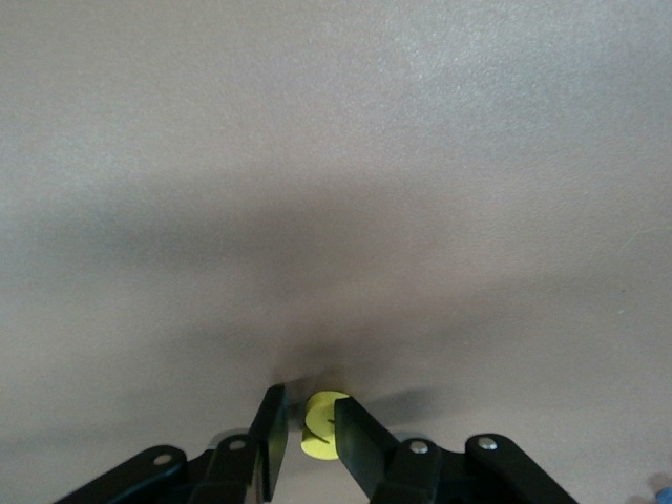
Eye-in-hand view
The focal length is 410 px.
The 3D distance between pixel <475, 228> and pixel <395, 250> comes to 28 mm.
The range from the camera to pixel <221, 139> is 131 mm.
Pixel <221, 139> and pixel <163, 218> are 34 mm apart.
